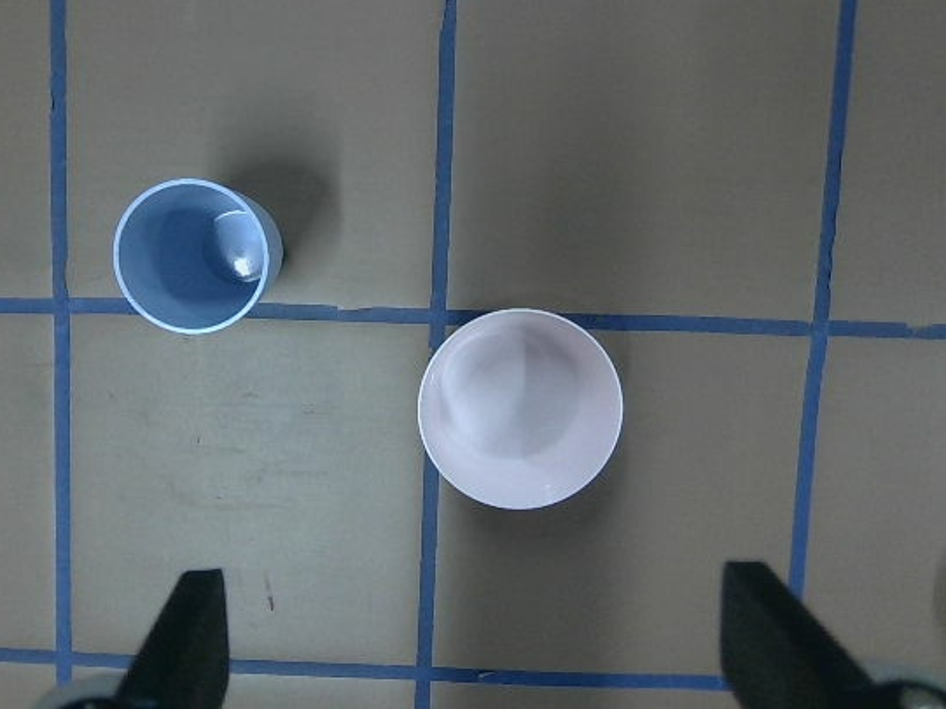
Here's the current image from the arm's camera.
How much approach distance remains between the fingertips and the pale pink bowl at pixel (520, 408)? 35.2cm
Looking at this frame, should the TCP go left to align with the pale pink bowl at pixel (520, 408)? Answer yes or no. no
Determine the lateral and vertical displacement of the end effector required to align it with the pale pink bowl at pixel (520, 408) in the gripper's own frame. right by 5.8cm; down by 5.7cm
